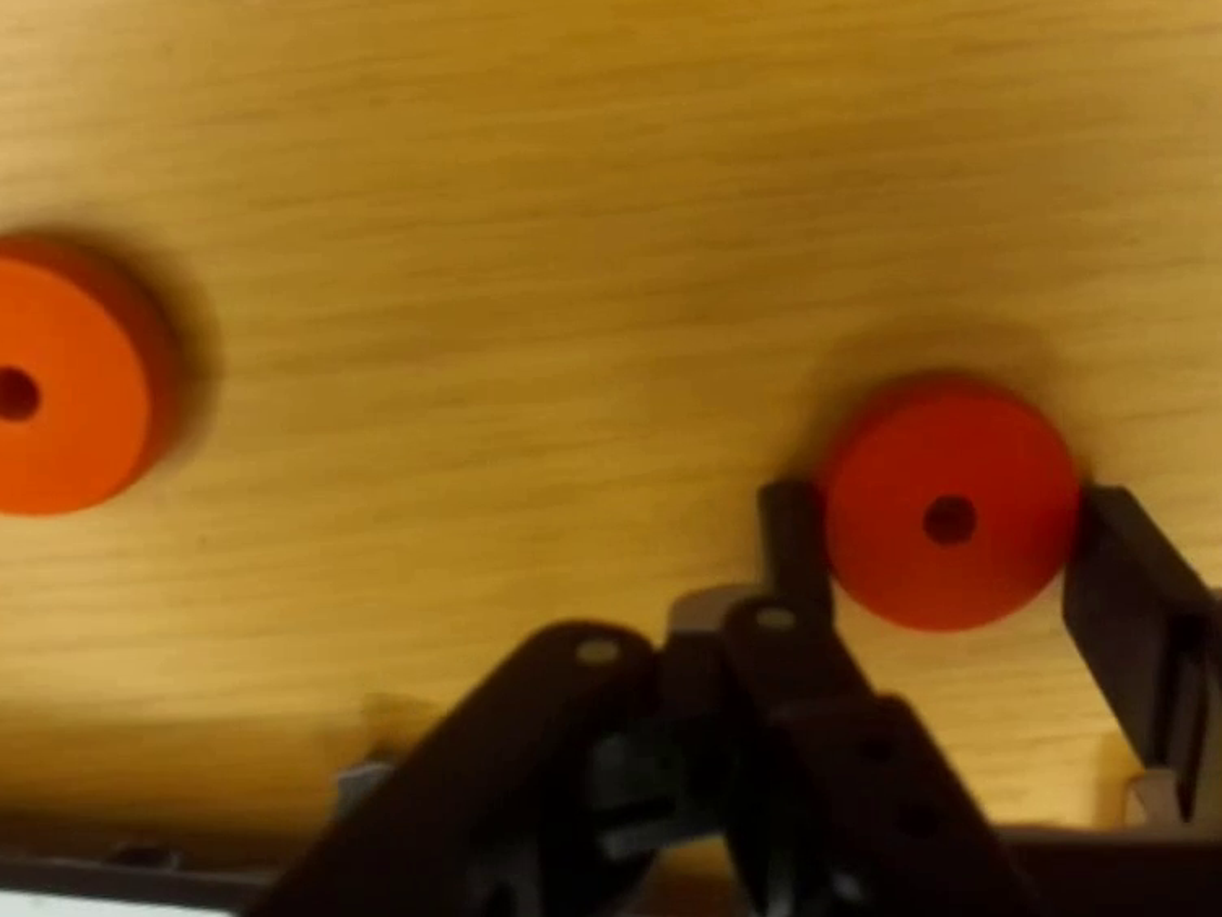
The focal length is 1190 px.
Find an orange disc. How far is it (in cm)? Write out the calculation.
Pixel: (23, 355)
Opposite edges: (22, 236), (22, 512)
Size in pixels = 512 - 236 = 276 px
Actual size ≈ 3.7 cm
Distance from the camera = focal length * actual size / size in pixels = 1190 * 3.7 / 276 = 16.0 cm
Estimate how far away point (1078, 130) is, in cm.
15.7
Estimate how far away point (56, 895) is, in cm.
16.5
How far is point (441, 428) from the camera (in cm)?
16.7
